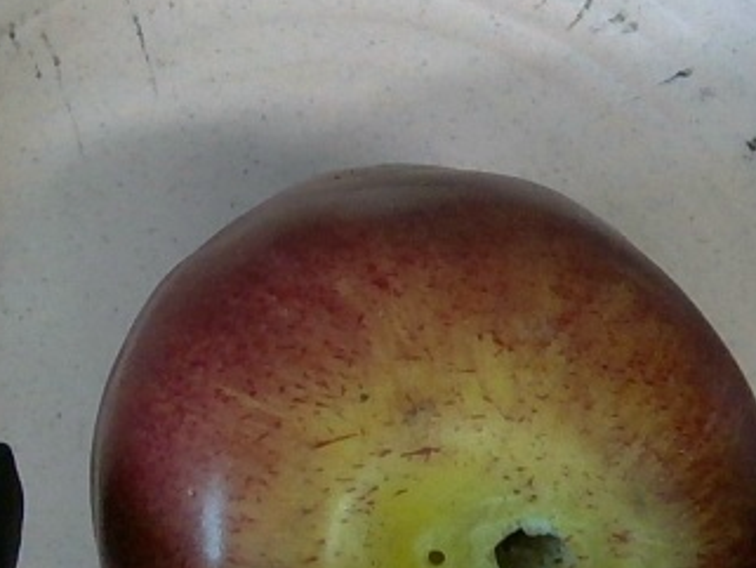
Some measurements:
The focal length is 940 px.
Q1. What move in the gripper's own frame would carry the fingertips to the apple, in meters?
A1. 0.002 metres right, 0.014 metres up, 0.014 metres back

